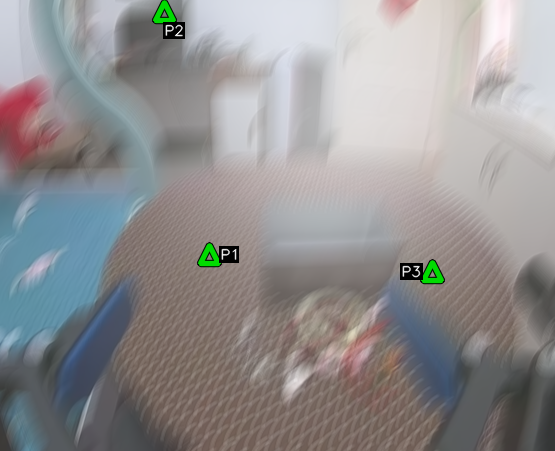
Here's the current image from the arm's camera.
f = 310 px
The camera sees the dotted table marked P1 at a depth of 38 cm.
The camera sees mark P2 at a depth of 164 cm.
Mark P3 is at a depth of 36 cm.
